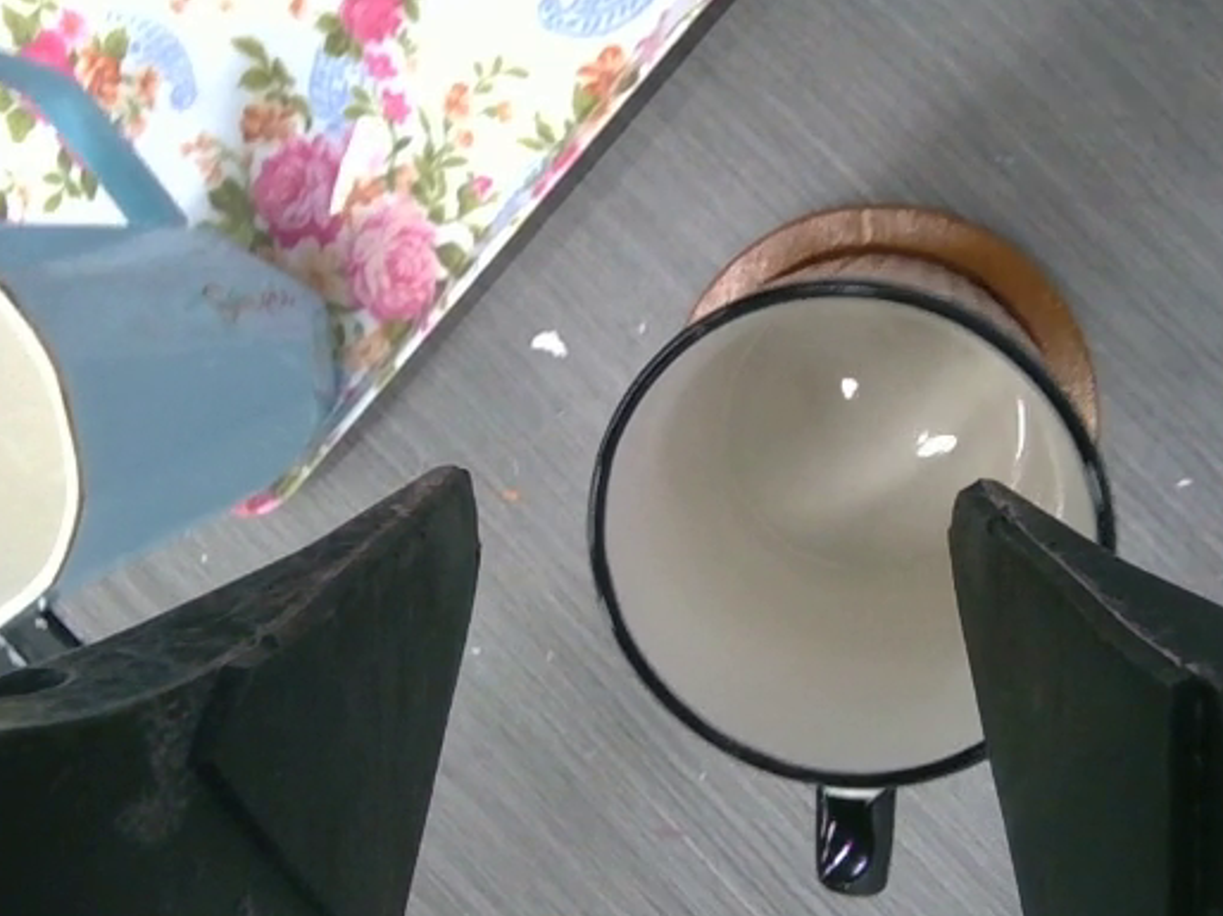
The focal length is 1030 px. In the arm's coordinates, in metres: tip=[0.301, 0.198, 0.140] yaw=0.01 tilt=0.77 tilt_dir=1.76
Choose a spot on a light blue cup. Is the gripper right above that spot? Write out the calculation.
Light blue cup: at (27, 391)
Where the gripper would land: (798, 389)
Error right in the image ~ -0.134 m
Error up in the image ~ 0.010 m
Image right, in the arm's axes = (cos(yaw), sin(yaw)) = (cos(0.01), sin(0.01)) = (1.000, 0.010)
Image up, in the arm's axes = (-sin(yaw), cos(yaw)) = (-0.010, 1.000)
Move = error right * image right + error up * image up = -0.134 * (1.000, 0.010) + 0.010 * (-0.010, 1.000) = (-0.134, 0.009) m
New position = tip + move = (0.301, 0.198) + (-0.134, 0.009) = (0.167, 0.207) m
Length of the move = sqrt((-0.134)**2 + 0.009**2) = 0.134 m
Lined up (within 0.02 m)? 0.134 >= 0.02, so no
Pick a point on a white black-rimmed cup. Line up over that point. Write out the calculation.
White black-rimmed cup: at (853, 396)
Where the gripper would land: (798, 389)
Error right in the image ~ 0.014 m
Error up in the image ~ -0.002 m
Image right, in the arm's axes = (cos(yaw), sin(yaw)) = (cos(0.01), sin(0.01)) = (1.000, 0.010)
Image up, in the arm's axes = (-sin(yaw), cos(yaw)) = (-0.010, 1.000)
Move = error right * image right + error up * image up = 0.014 * (1.000, 0.010) + (-0.002) * (-0.010, 1.000) = (0.014, -0.002) m
New position = tip + move = (0.301, 0.198) + (0.014, -0.002) = (0.315, 0.196) m
Length of the move = sqrt(0.014**2 + (-0.002)**2) = 0.014 m
Lined up to begin with (within 0.02 m)? 0.014 < 0.02, so yes
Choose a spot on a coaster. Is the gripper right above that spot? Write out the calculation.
Coaster: at (845, 231)
Where the gripper would land: (798, 389)
Error right in the image ~ 0.012 m
Error up in the image ~ 0.040 m
Image right, in the arm's axes = (cos(yaw), sin(yaw)) = (cos(0.01), sin(0.01)) = (1.000, 0.010)
Image up, in the arm's axes = (-sin(yaw), cos(yaw)) = (-0.010, 1.000)
Move = error right * image right + error up * image up = 0.012 * (1.000, 0.010) + 0.040 * (-0.010, 1.000) = (0.012, 0.040) m
New position = tip + move = (0.301, 0.198) + (0.012, 0.040) = (0.313, 0.238) m
Length of the move = sqrt(0.012**2 + 0.040**2) = 0.042 m
Lined up (within 0.02 m)? 0.042 >= 0.02, so no
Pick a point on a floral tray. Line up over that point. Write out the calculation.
Floral tray: at (362, 34)
Where the gripper would land: (798, 389)
Error right in the image ~ -0.119 m
Error up in the image ~ 0.094 m
Image right, in the arm's axes = (cos(yaw), sin(yaw)) = (cos(0.01), sin(0.01)) = (1.000, 0.010)
Image up, in the arm's axes = (-sin(yaw), cos(yaw)) = (-0.010, 1.000)
Move = error right * image right + error up * image up = -0.119 * (1.000, 0.010) + 0.094 * (-0.010, 1.000) = (-0.120, 0.093) m
New position = tip + move = (0.301, 0.198) + (-0.120, 0.093) = (0.181, 0.291) m
Length of the move = sqrt((-0.120)**2 + 0.093**2) = 0.152 m
Lined up to begin with (within 0.02 m)? 0.152 >= 0.02, so no
